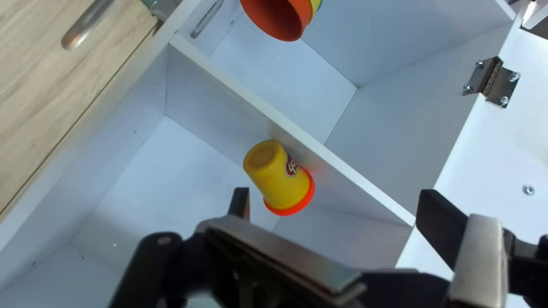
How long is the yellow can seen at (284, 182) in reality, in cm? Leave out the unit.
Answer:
6.9
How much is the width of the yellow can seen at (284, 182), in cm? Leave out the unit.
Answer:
4.0
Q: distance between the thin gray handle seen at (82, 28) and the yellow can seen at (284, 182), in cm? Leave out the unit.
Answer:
33.3
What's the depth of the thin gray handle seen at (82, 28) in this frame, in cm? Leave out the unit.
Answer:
39.2
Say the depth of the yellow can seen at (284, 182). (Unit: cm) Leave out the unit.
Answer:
26.3
